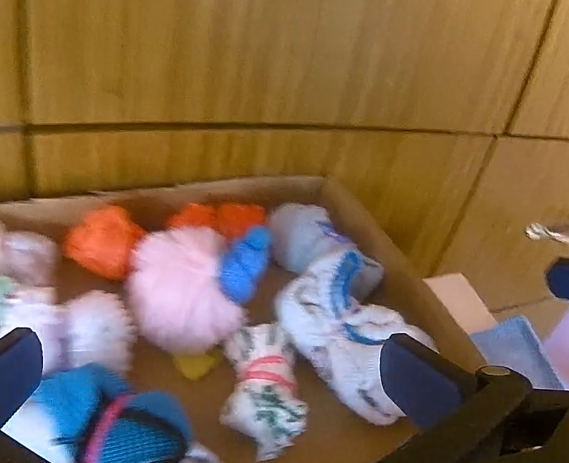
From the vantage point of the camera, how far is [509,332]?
1.059ft

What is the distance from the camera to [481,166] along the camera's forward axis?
0.396 meters

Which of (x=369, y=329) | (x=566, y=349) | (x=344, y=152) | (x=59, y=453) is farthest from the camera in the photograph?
(x=566, y=349)

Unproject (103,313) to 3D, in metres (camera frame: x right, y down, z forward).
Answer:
(-0.081, 0.037, 0.225)

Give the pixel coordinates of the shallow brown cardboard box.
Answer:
[353,221]

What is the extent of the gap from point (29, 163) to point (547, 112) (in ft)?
1.235

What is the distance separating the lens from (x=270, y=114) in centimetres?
30.2

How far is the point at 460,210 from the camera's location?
16.72 inches

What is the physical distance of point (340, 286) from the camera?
0.263 m

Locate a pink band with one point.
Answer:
[94, 449]

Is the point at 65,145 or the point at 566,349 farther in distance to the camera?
the point at 566,349

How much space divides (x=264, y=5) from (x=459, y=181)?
0.220 meters

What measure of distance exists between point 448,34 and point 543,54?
9.5cm

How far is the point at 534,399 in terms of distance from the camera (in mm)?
88

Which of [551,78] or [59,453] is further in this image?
[551,78]

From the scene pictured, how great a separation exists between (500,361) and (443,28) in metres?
0.209

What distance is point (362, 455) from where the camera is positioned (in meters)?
0.242

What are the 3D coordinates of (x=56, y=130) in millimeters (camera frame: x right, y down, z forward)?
(-122, -55, 262)

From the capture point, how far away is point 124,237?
26.5 centimetres
